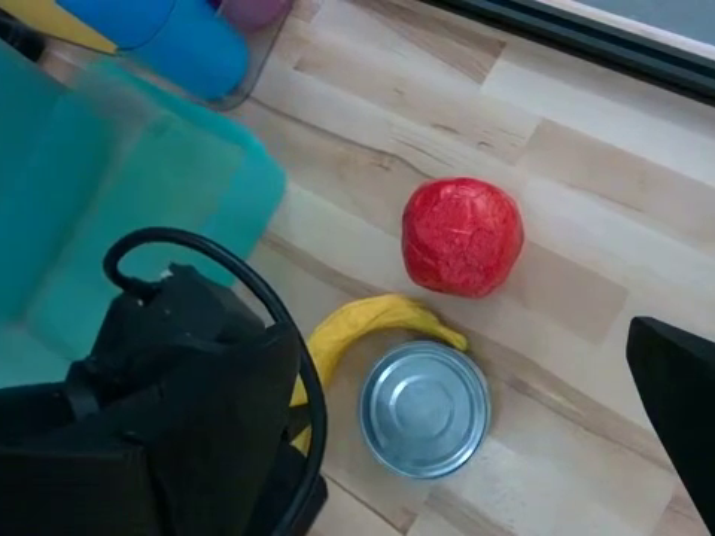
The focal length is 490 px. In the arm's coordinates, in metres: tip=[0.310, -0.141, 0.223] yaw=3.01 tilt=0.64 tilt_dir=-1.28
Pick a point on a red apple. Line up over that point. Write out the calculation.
Red apple: pixel (465, 238)
Going straight down, the gripper lands at: (544, 368)
Offset right in the picture ≈ -0.036 m
Offset up in the picture ≈ 0.071 m
Picture right, in the arm's axes = (cos(yaw), sin(yaw)) = (cos(3.01), sin(3.01)) = (-0.991, 0.131)
Picture up, in the arm's axes = (-sin(yaw), cos(yaw)) = (-0.131, -0.991)
Move = offset right × picture right + offset up × picture up = -0.036 × (-0.991, 0.131) + 0.071 × (-0.131, -0.991) = (0.026, -0.075) m
Target = tip + move = (0.310, -0.141) + (0.026, -0.075) = (0.336, -0.216) m
Distance to move = √(0.026² + (-0.075)²) = 0.079 m
Already lined up (within 0.02 m)? 0.079 ≥ 0.02, so no
